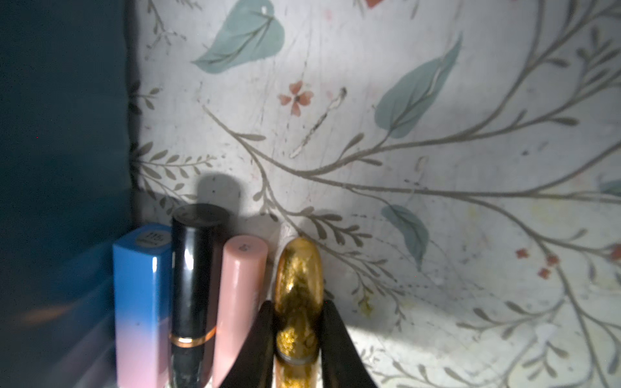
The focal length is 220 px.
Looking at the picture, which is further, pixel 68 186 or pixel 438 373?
pixel 438 373

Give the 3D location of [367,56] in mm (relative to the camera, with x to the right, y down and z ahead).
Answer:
(22, -41, 71)

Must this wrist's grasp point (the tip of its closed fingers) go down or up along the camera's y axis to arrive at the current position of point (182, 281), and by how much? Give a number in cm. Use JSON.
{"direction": "up", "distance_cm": 1.9}

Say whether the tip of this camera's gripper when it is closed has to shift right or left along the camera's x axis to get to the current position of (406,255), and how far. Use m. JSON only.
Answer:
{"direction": "right", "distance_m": 0.041}

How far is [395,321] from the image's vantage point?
0.09 meters

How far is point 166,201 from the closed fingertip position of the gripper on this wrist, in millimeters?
75

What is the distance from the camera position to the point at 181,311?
8.5 cm

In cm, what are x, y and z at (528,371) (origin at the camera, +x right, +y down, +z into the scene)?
(9.2, 6.8, 8.8)

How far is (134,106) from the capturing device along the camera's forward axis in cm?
8.7

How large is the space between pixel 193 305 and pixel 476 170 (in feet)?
0.37

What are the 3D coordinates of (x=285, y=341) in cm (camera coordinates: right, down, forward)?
(-0.5, 5.0, 7.7)

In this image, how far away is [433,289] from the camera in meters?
0.09

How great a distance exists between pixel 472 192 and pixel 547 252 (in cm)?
3.3

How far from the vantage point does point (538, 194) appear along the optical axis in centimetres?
7.3

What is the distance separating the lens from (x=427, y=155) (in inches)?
2.96

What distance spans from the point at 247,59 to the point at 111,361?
0.428 ft

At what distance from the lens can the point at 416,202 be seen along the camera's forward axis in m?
0.08

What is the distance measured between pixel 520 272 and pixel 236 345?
0.365ft

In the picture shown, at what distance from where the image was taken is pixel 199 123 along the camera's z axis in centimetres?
8.5

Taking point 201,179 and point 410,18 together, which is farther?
point 201,179

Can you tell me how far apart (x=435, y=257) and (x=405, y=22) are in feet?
0.25

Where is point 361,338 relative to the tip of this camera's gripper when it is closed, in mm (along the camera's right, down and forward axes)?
(26, 11, 1)

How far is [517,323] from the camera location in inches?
3.31

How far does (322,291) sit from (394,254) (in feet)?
0.10

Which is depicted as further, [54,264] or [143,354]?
[143,354]
